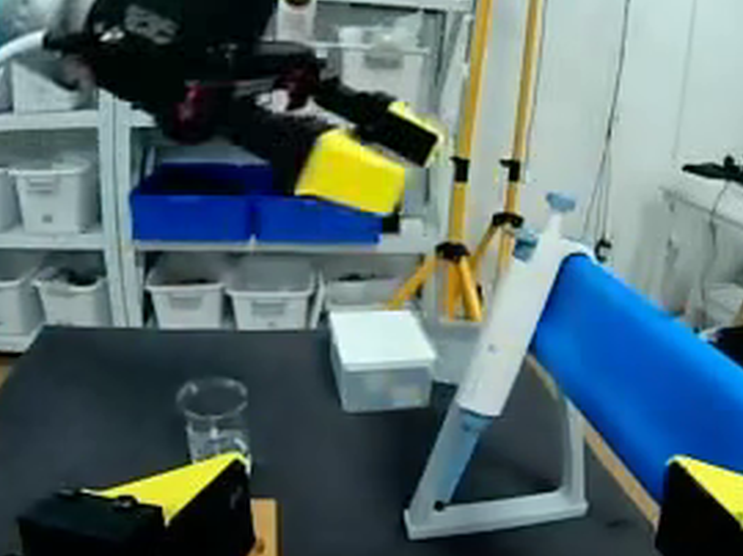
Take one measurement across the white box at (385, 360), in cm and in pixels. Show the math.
Physical size ≈ 11.3 cm
Edge pixels: (331, 360), (436, 360)
Size in pixels = 436 − 331 = 105 px
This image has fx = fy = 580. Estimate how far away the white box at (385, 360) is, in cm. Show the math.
Depth = focal length × physical size / size in pixels = 580 × 11.3 / 105 = 62.4 cm
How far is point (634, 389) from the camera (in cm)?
26.1
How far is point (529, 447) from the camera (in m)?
0.591
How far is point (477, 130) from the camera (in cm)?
241.2
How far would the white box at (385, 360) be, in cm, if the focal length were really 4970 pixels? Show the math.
Depth = focal length × physical size / size in pixels = 4970 × 11.3 / 105 = 534.9 cm
